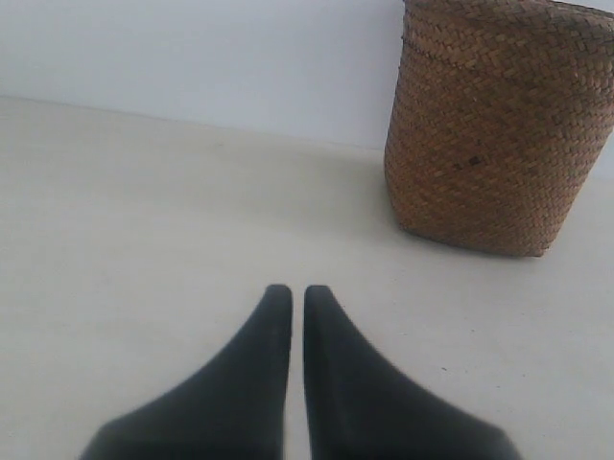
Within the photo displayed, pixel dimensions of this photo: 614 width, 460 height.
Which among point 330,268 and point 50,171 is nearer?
point 330,268

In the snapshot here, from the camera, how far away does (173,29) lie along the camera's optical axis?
61.4cm

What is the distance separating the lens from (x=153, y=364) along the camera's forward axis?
0.327 meters

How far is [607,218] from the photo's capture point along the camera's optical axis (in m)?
0.608

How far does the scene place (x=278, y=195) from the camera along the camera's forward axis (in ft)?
1.782

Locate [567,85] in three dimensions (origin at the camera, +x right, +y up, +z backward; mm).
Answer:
(213, 100, -388)

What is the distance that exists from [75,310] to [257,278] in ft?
0.472

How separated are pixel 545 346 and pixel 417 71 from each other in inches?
10.65

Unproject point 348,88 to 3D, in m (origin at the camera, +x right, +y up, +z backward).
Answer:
(0.060, 0.164, -0.646)

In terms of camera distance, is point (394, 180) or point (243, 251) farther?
point (394, 180)

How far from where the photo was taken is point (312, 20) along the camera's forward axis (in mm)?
597

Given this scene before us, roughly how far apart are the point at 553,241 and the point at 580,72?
0.638 ft

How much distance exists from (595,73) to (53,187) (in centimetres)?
51.2

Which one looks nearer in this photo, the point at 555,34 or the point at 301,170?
the point at 555,34

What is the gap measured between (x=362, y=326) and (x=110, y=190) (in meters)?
0.303

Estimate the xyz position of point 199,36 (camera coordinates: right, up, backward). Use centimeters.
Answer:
(-13.8, 22.4, -61.8)

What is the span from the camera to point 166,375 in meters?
0.322

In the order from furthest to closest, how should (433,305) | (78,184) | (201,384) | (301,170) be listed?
(301,170)
(78,184)
(433,305)
(201,384)

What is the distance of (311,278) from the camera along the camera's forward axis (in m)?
0.426

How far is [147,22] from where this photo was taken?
611 millimetres

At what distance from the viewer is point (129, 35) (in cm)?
62.3

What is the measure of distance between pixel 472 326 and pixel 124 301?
28.6cm

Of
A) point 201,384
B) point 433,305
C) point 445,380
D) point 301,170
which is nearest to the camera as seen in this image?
point 201,384
